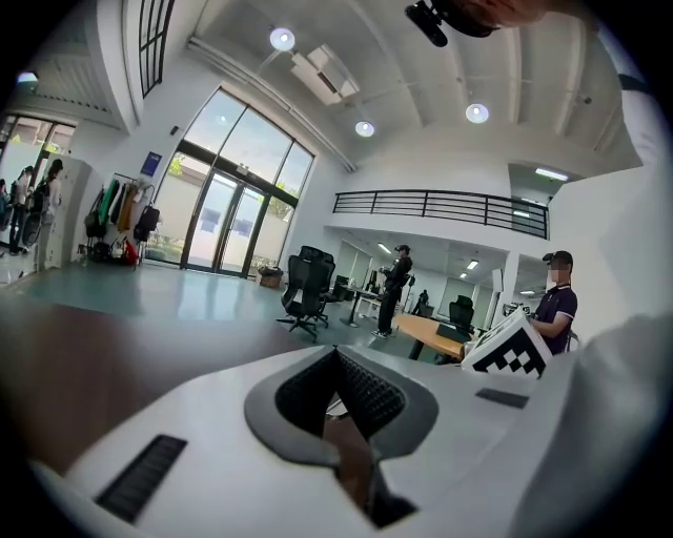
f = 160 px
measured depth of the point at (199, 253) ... 3.09 meters
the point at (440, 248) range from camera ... 4.01 meters
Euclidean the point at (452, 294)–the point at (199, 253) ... 9.40 meters
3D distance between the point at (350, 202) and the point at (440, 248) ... 3.25 meters
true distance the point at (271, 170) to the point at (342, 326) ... 4.47 meters
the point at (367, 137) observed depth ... 4.81 meters
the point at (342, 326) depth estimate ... 2.96 meters
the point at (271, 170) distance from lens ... 3.93 meters
